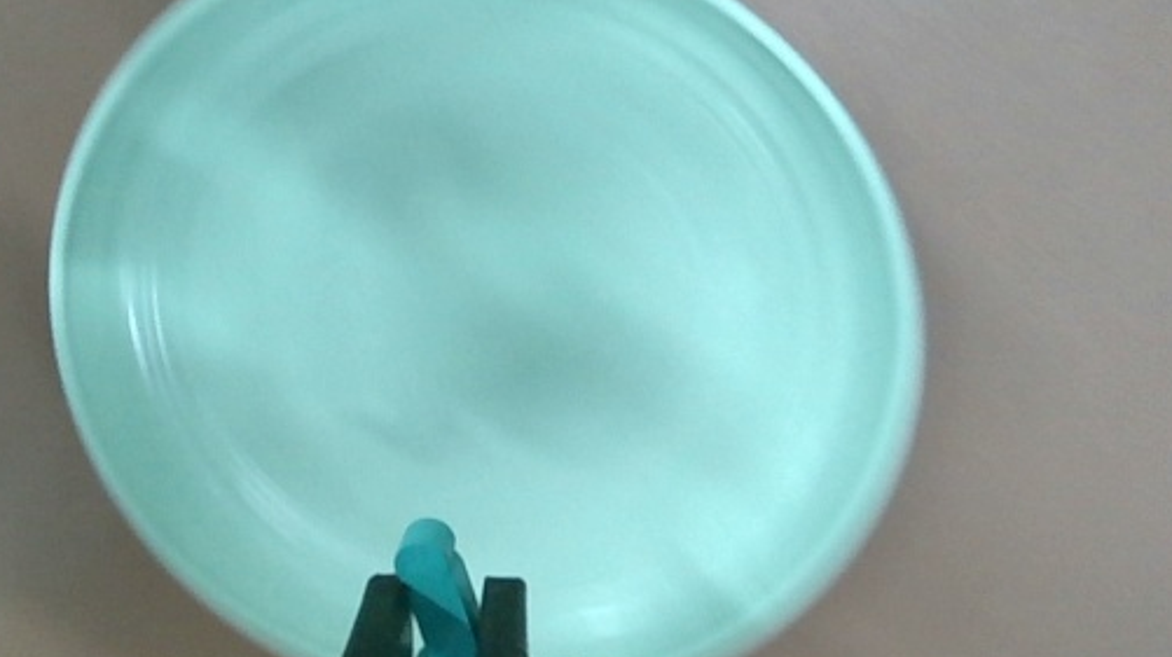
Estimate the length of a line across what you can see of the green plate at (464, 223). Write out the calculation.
Real size ~ 19.4 cm
Opposite edges: (55, 242), (919, 346)
Apparent size = sqrt((919 - 55)**2 + (346 - 242)**2) = 870 px
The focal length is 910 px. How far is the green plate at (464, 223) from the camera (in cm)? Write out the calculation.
Depth = focal length * real size / apparent size = 910 * 19.4 / 870 = 20.3 cm
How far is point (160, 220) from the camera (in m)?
0.22
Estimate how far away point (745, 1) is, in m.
0.20
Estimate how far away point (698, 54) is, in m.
0.19
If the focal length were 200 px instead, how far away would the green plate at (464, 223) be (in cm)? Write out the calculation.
Depth = focal length * real size / apparent size = 200 * 19.4 / 870 = 4.5 cm
